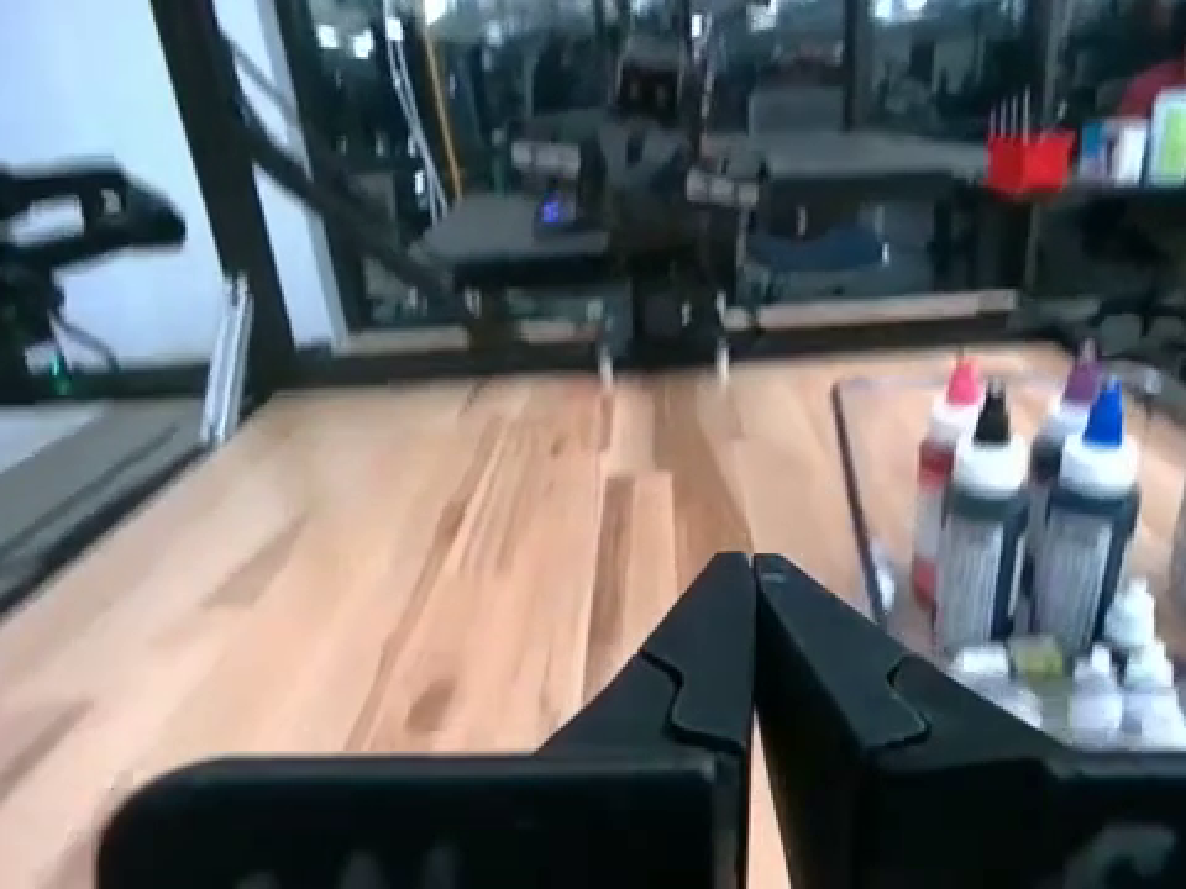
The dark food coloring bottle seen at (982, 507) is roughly 3.2 cm across.
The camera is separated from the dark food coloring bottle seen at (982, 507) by 33.5 cm.
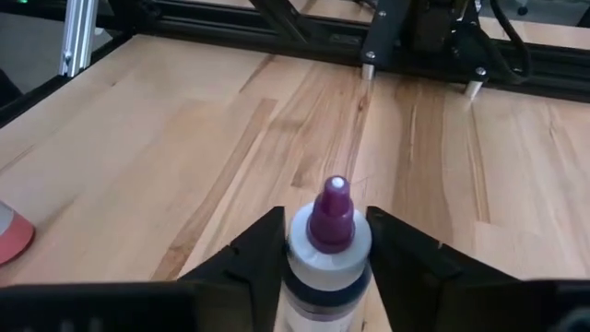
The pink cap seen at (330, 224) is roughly 1.2 cm across.
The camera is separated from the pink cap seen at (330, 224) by 8.4 cm.
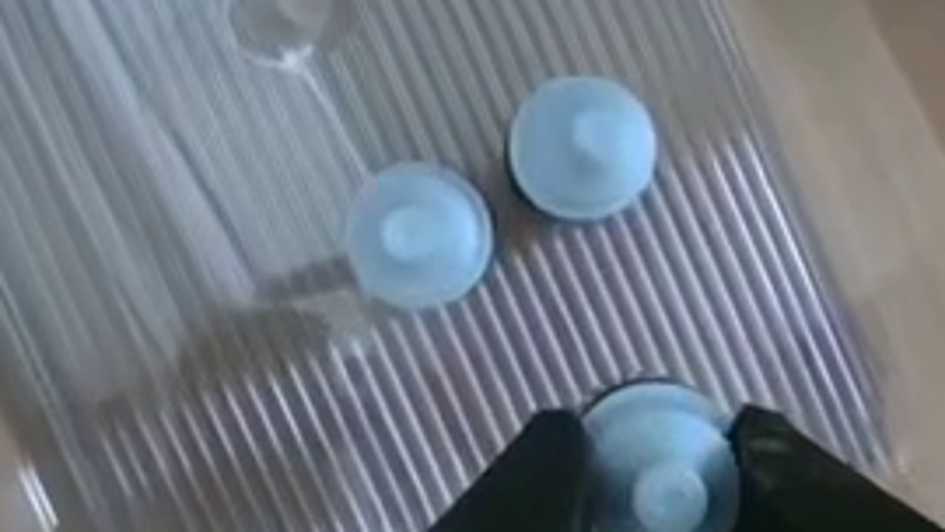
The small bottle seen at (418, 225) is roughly 2.1 cm across.
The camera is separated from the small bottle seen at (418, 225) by 15.9 cm.
